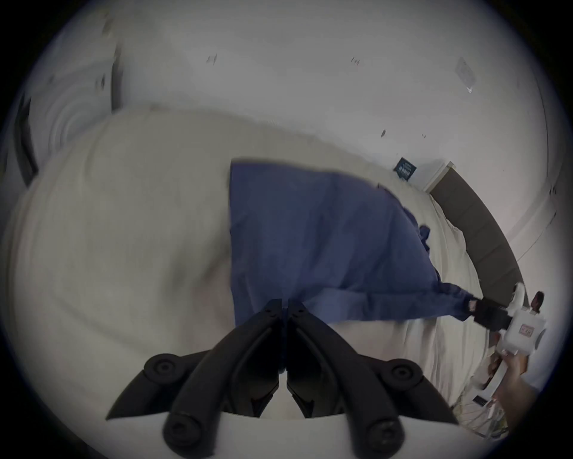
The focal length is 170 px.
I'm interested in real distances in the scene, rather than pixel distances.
pixel x=169, y=302 ↔ pixel x=241, y=210 distance: 16.9 centimeters
pixel x=195, y=142 camera depth: 35.9 centimeters
pixel x=241, y=210 range from camera: 25.9 centimeters
